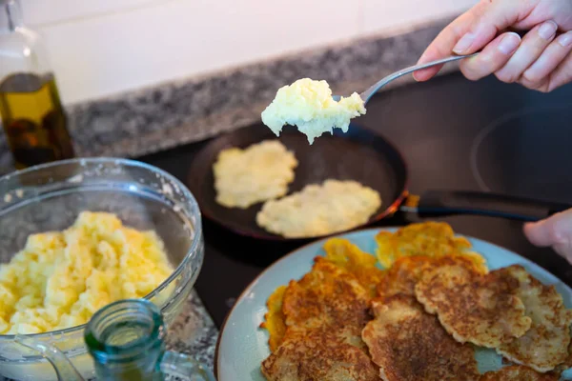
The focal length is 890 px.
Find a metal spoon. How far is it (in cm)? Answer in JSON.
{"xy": [401, 73], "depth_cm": 55.9}
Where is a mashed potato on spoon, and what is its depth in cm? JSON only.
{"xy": [311, 109], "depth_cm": 53.7}
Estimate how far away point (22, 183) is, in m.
0.650
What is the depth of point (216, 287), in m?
0.645
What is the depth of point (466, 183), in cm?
74.6
